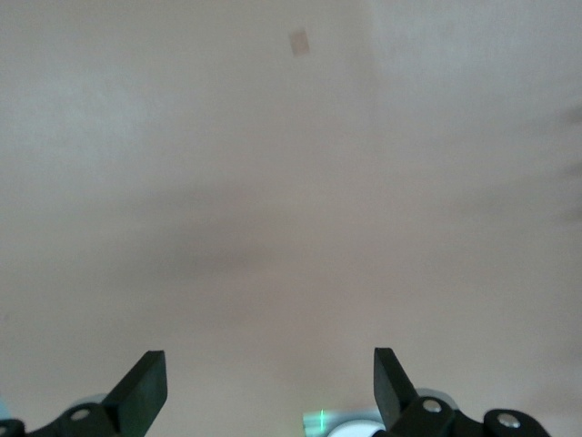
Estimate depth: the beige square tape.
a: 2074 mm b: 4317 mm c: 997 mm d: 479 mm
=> d
